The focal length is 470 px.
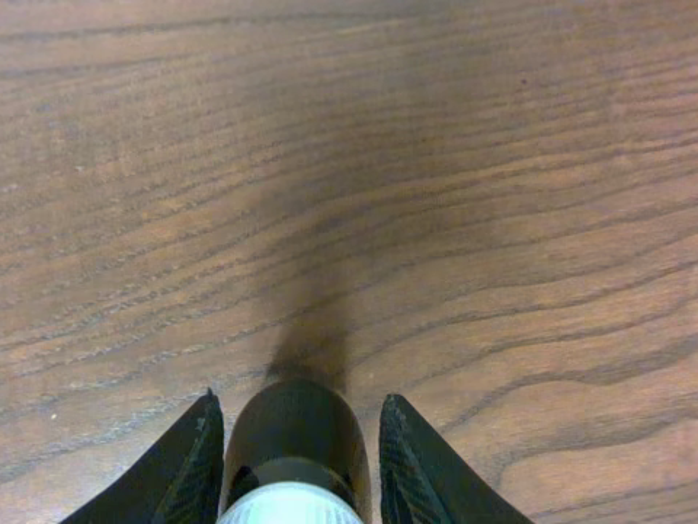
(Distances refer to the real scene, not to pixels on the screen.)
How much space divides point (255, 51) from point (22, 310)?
0.134 m

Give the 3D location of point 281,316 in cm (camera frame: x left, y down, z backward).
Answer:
(2.5, 2.0, -17.2)

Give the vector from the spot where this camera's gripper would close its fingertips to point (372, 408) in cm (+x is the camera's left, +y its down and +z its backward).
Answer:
(-1.8, 1.8, -7.6)

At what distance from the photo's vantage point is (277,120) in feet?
0.597

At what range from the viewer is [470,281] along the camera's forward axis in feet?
0.591

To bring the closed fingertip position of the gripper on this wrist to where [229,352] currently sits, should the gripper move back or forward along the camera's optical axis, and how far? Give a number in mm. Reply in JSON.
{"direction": "forward", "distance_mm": 74}

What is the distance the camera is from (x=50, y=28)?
0.587 feet

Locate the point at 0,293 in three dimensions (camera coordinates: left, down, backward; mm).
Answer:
(131, 12, -164)

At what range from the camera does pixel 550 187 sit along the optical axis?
0.188m

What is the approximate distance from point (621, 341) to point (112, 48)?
225 mm

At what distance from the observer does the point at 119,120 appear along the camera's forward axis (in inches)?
6.95

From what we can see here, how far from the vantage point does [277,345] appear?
17.1 cm

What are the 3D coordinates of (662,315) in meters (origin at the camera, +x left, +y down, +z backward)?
(-0.114, 0.020, -0.185)

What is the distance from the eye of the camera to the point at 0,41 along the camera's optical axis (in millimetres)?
176

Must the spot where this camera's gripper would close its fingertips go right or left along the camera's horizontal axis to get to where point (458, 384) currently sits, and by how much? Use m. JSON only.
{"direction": "right", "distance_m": 0.049}

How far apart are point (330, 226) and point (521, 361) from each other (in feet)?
0.279

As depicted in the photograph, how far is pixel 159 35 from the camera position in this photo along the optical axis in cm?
18.2

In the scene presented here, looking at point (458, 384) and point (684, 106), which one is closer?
point (458, 384)

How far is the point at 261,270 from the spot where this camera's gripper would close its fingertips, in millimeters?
88

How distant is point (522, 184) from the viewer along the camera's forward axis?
0.187 m

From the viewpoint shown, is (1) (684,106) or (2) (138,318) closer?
(2) (138,318)

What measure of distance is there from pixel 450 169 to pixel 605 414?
0.104 metres

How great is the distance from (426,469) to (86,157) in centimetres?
17.0

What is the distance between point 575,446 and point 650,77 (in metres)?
0.145

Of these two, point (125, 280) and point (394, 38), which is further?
point (394, 38)
